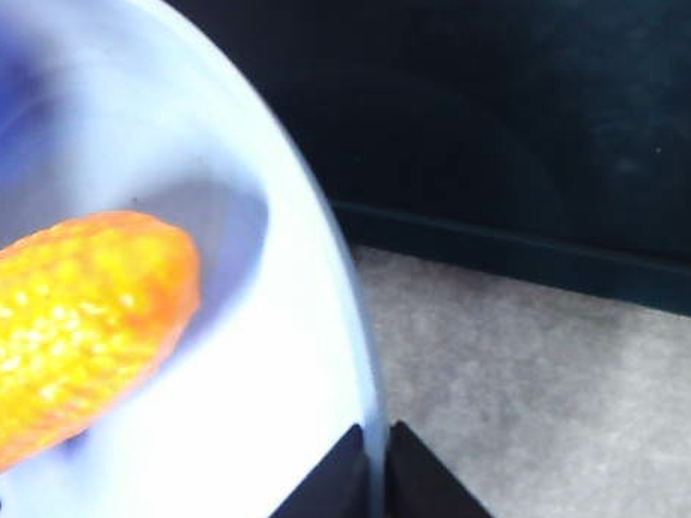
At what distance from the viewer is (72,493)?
7.24 inches

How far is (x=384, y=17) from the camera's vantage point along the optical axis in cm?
18.1

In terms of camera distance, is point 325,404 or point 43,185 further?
point 43,185

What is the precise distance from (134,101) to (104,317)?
0.052m

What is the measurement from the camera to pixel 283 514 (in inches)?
3.38

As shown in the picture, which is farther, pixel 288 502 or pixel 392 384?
pixel 392 384

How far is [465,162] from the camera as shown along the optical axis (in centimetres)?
17.3

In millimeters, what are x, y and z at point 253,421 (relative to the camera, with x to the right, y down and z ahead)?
(-21, 37, 152)

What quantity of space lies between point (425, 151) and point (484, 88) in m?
0.022

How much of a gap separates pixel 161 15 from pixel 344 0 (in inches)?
2.95

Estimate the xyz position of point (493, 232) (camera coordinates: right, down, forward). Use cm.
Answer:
(3.8, -0.7, 17.0)

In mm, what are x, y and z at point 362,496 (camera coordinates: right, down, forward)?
(3, 35, 98)

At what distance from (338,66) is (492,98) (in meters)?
0.047

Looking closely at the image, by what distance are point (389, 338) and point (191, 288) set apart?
67 millimetres

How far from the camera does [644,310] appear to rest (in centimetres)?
15.7

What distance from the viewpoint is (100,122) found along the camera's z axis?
0.165 meters

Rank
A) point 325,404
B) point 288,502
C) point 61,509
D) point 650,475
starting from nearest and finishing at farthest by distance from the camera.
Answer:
point 288,502 < point 325,404 < point 650,475 < point 61,509

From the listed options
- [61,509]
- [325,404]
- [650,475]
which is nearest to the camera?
[325,404]

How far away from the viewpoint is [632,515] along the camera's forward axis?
16.2cm

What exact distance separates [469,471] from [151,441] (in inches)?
3.36

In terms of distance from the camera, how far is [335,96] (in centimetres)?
19.1

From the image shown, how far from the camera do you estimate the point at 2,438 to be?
0.144 metres
